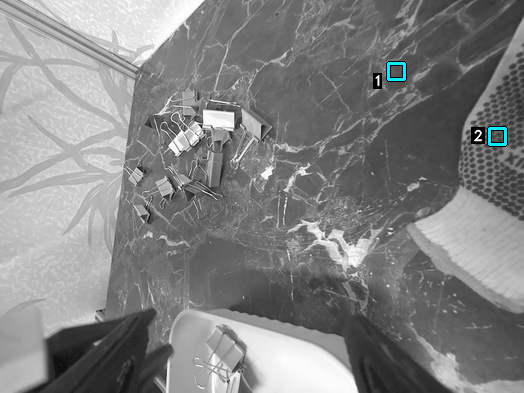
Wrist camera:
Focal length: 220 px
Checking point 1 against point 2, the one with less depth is point 2.
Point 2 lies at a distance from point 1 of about 10 centimetres.
